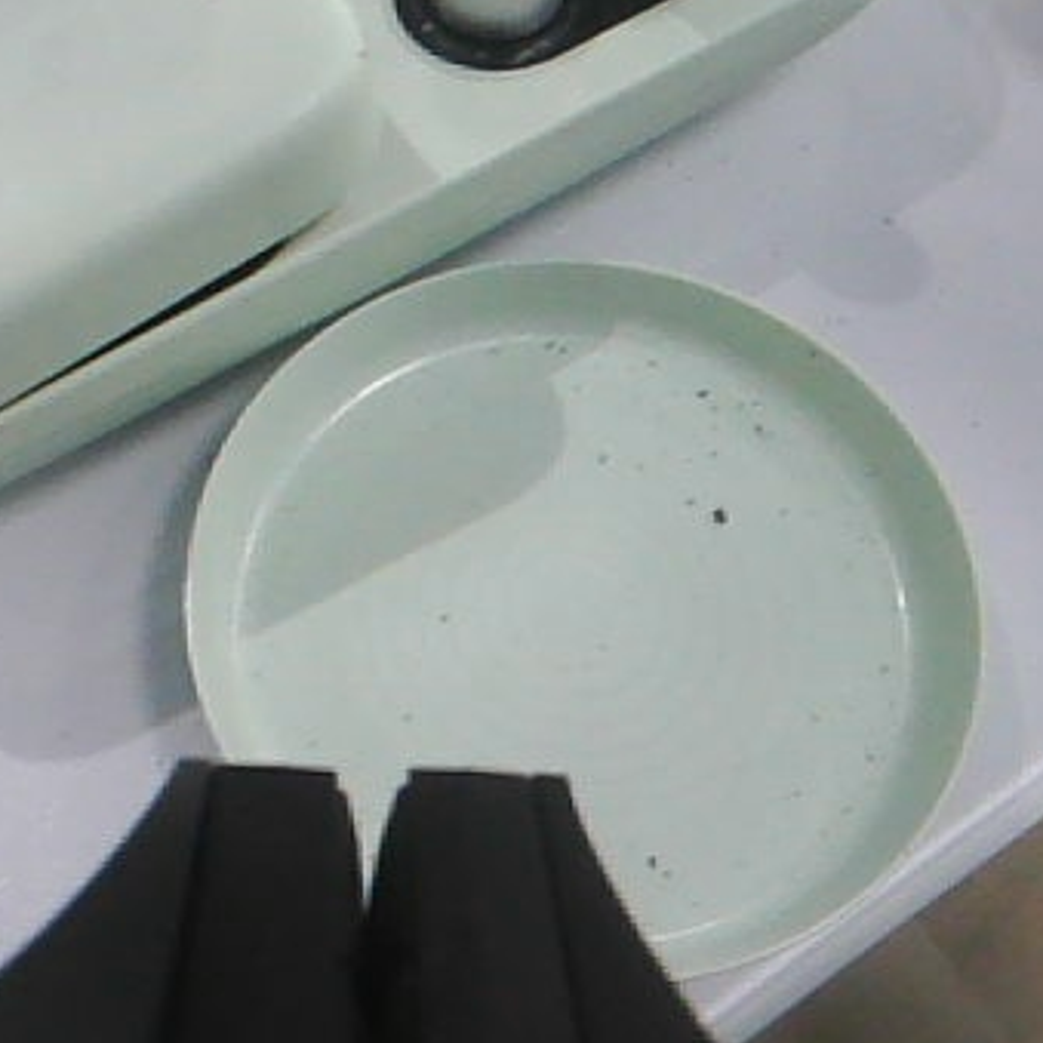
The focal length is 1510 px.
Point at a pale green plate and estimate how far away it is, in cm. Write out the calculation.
Location: (579, 524)
Opposite edges: (235, 434), (961, 746)
Apparent span = √((961 - 235)² + (746 - 434)²) = 790 px
Actual span ≈ 18.5 cm
Depth = focal length × actual span / apparent span = 1510 × 18.5 / 790 = 35.4 cm
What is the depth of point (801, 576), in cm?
37.8
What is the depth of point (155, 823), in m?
0.104
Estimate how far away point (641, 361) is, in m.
0.405
